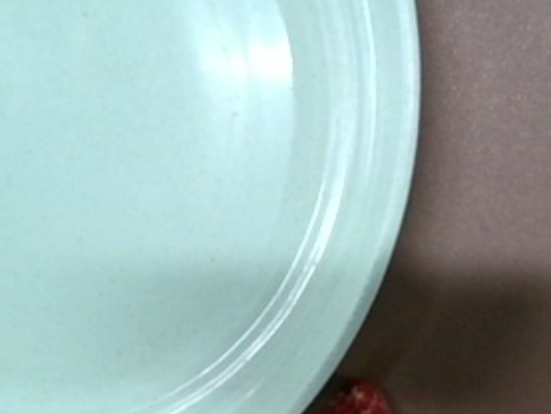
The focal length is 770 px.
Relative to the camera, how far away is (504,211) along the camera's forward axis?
16.4 centimetres

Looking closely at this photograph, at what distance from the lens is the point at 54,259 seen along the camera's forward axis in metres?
0.19

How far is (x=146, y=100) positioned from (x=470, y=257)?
0.08 metres

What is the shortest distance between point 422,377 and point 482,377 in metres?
0.01

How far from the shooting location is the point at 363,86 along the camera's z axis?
6.17 inches

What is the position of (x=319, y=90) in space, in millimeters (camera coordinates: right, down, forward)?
(10, -24, 167)

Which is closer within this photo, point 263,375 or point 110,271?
point 263,375

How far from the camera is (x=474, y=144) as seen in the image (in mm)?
165

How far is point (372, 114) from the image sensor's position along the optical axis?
0.15m

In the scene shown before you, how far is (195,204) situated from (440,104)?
0.193 ft

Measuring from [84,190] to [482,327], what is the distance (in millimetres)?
97

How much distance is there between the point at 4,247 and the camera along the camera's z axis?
0.19 m

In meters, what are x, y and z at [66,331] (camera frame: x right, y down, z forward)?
(-0.049, 0.030, 0.188)

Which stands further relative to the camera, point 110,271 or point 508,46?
point 110,271

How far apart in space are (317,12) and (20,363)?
4.25 inches

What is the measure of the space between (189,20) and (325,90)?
3.6 cm

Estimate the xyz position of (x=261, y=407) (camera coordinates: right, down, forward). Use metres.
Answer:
(-0.003, 0.042, 0.160)

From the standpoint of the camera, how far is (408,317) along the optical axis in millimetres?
170

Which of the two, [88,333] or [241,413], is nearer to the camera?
[241,413]

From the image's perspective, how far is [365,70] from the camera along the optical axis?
156 millimetres

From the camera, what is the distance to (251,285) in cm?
17.4
